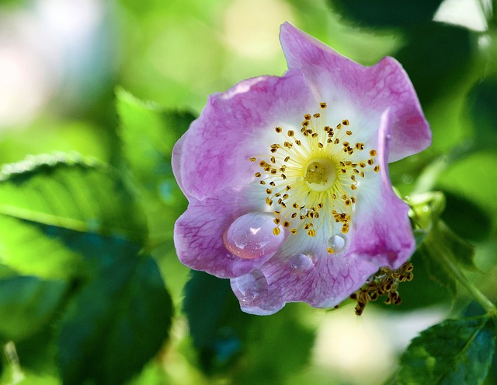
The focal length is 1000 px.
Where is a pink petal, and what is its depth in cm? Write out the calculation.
Location: (382, 215)
Edges: (382, 264), (384, 113)
Apparent span = sqrt((384 - 382)^2 + (264 - 113)^2) = 151 px
Physical span: about 2.1 cm
Distance = focal length * physical span / apparent span = 1000 * 2.1 / 151 = 13.9 cm
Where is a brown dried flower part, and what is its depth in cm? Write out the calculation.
Location: (383, 286)
Edges: (355, 309), (412, 267)
Apparent span = sqrt((412 - 355)^2 + (309 - 267)^2) = 71 px
Physical span: about 1.0 cm
Distance = focal length * physical span / apparent span = 1000 * 1.0 / 71 = 14.1 cm
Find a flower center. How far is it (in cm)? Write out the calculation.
Location: (314, 176)
Edges: (296, 233), (325, 104)
Apparent span = sqrt((325 - 296)^2 + (233 - 104)^2) = 132 px
Physical span: about 2.2 cm
Distance = focal length * physical span / apparent span = 1000 * 2.2 / 132 = 16.7 cm
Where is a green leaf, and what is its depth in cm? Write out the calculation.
Location: (152, 158)
Edges: (140, 100), (168, 239)
Apparent span = sqrt((168 - 140)^2 + (239 - 100)^2) = 142 px
Physical span: about 2.4 cm
Distance = focal length * physical span / apparent span = 1000 * 2.4 / 142 = 16.9 cm
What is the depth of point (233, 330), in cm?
18.0
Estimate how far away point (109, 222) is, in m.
0.175
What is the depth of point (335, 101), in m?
0.155
